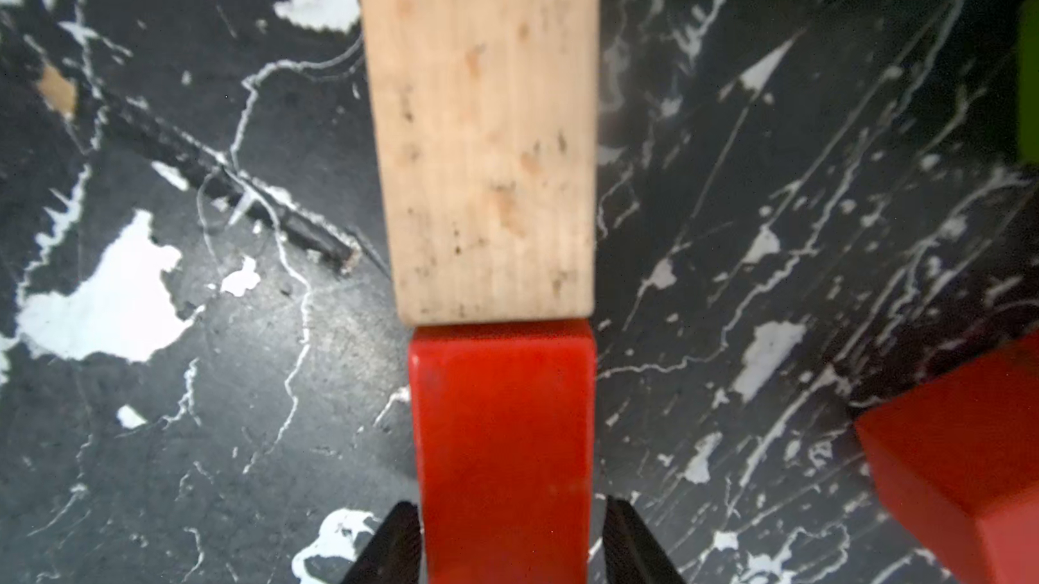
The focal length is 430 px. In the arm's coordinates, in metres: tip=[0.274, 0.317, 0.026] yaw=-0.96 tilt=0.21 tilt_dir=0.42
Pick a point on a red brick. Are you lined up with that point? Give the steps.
Red brick: pixel (501, 454)
Going straight down, the gripper lands at: (519, 524)
Offset right in the image ~ -0.004 m
Offset up in the image ~ 0.028 m
Image right, in the arm's axes = (cos(yaw), sin(yaw)) = (cos(-0.96), sin(-0.96)) = (0.574, -0.819)
Image up, in the arm's axes = (-sin(yaw), cos(yaw)) = (0.819, 0.574)
Move = offset right * image right + offset up * image up = -0.004 * (0.574, -0.819) + 0.028 * (0.819, 0.574) = (0.021, 0.019) m
New position = tip + move = (0.274, 0.317) + (0.021, 0.019) = (0.295, 0.336) m
Length of the move = sqrt(0.021**2 + 0.019**2) = 0.028 m
Lined up (within 0.02 m)? 0.028 >= 0.02, so no
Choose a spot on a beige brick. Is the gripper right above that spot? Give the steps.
Beige brick: pixel (488, 108)
Going straight down, the gripper lands at: (519, 524)
Offset right in the image ~ -0.005 m
Offset up in the image ~ 0.079 m
Image right, in the arm's axes = (cos(yaw), sin(yaw)) = (cos(-0.96), sin(-0.96)) = (0.574, -0.819)
Image up, in the arm's axes = (-sin(yaw), cos(yaw)) = (0.819, 0.574)
Move = offset right * image right + offset up * image up = -0.005 * (0.574, -0.819) + 0.079 * (0.819, 0.574) = (0.062, 0.049) m
New position = tip + move = (0.274, 0.317) + (0.062, 0.049) = (0.336, 0.366) m
Length of the move = sqrt(0.062**2 + 0.049**2) = 0.079 m
Lined up (within 0.02 m)? 0.079 >= 0.02, so no
